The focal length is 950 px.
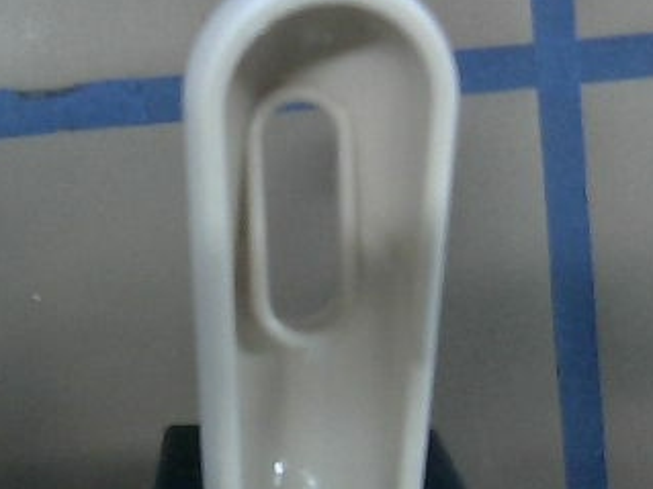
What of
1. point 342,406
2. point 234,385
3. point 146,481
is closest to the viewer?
point 234,385

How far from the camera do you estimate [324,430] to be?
6.06 inches

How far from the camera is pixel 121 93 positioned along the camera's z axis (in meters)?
0.20

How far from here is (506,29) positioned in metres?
0.22

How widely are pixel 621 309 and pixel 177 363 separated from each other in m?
0.10

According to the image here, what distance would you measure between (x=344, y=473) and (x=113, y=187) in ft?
0.28

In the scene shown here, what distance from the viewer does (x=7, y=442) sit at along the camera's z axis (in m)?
0.20

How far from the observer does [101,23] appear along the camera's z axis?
20.1 centimetres

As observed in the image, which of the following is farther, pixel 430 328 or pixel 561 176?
pixel 561 176

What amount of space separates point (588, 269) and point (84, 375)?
11.6 centimetres

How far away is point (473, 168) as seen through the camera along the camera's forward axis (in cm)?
21.7

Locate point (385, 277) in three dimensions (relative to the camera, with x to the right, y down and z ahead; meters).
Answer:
(0.009, 0.005, 0.146)

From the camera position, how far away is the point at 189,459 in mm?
139

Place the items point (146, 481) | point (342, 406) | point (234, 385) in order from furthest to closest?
point (146, 481), point (342, 406), point (234, 385)

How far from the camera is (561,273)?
221 mm

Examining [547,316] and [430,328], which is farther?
[547,316]

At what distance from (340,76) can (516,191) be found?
0.09 m

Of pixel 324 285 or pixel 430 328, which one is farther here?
pixel 324 285

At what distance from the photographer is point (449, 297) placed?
21.6 centimetres

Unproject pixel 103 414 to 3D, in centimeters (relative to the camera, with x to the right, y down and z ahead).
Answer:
(-4.8, 3.7, 20.1)

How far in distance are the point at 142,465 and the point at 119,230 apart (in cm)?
5.2

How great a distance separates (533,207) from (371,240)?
83 millimetres

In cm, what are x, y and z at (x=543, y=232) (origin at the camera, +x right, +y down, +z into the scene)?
(4.9, -0.3, 22.0)
